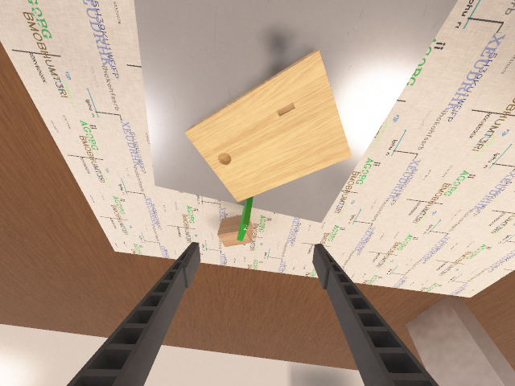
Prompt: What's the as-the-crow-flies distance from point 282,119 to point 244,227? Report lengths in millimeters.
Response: 187 mm.

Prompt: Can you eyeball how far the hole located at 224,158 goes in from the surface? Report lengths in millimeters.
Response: 13 mm.

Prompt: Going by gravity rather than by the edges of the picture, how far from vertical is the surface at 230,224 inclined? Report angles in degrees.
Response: 0 deg.

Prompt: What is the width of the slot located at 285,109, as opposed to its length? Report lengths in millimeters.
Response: 9 mm.

